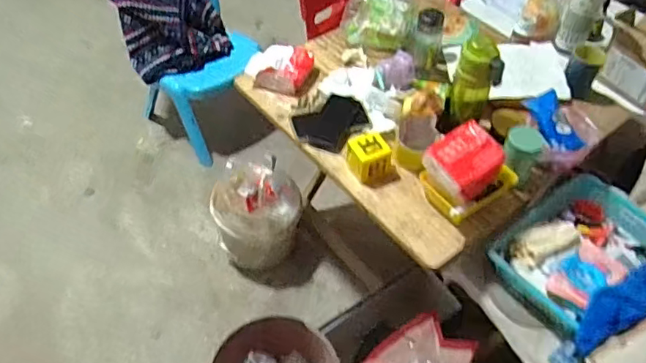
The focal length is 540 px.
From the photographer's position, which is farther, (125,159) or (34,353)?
(125,159)

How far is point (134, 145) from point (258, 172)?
0.629 metres

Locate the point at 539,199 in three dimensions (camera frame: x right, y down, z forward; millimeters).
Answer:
(440, 37, 1096)

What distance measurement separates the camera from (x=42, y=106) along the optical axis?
200.5 cm

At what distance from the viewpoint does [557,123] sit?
111.0 cm

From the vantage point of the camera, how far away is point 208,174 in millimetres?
1788

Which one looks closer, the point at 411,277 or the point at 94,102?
the point at 411,277

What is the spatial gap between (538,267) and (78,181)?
1.451 meters

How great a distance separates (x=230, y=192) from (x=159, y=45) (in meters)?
0.626

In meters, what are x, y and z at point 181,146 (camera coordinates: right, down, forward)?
(-0.489, -0.120, 1.859)

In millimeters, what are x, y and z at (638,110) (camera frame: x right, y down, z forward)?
(759, -172, 1296)

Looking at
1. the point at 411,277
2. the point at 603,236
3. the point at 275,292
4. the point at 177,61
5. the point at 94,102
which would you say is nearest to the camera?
the point at 603,236

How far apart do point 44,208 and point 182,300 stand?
0.598 m

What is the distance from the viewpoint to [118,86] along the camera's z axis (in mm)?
2009

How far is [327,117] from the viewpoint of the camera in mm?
1192

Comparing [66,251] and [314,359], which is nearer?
[314,359]

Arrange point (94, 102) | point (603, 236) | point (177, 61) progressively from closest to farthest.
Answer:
point (603, 236) < point (177, 61) < point (94, 102)

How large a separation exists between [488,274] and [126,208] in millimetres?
1164

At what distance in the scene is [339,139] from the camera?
114.2cm

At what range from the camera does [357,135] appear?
1104mm

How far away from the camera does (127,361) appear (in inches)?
54.46

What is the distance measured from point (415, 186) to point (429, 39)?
1.225 feet

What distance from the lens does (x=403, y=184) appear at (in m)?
1.099
